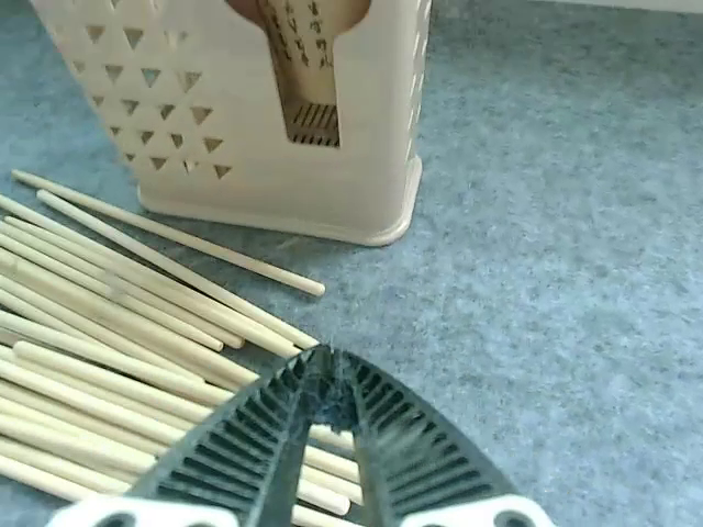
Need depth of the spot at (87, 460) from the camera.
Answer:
174 millimeters
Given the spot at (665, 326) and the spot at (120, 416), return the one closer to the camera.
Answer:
the spot at (120, 416)
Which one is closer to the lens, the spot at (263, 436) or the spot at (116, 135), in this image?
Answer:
the spot at (263, 436)
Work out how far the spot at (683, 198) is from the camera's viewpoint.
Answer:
252 millimeters
